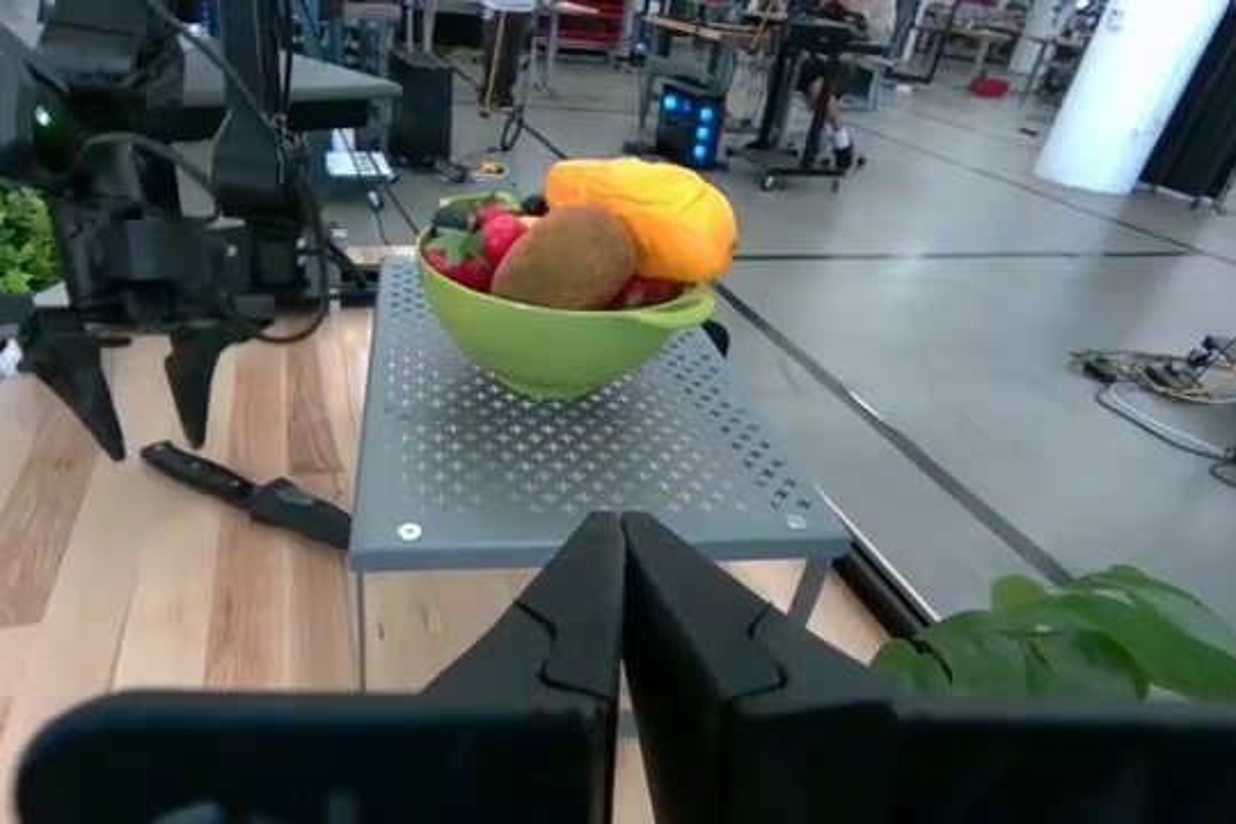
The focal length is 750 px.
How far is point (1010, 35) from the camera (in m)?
5.98
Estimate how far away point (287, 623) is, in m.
0.43
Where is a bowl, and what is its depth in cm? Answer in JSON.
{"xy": [557, 353], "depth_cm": 35.9}
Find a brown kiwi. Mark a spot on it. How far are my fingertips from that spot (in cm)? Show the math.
Where the fingertips would meet: at (623, 541), depth ≈ 10.9 cm
Brown kiwi: at (566, 266), depth ≈ 34.4 cm
Ahead = object depth - fingertip depth = 34.4 - 10.9 = 23.5 cm
Right of the fingertips ≈ -0.3 cm
Down from the fingertips ≈ -8.7 cm
Total distance = √(ahead² + right² + down²) = √(23.5² + (-0.3)² + (-8.7)²) = 25.1 cm
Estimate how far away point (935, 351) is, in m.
3.02
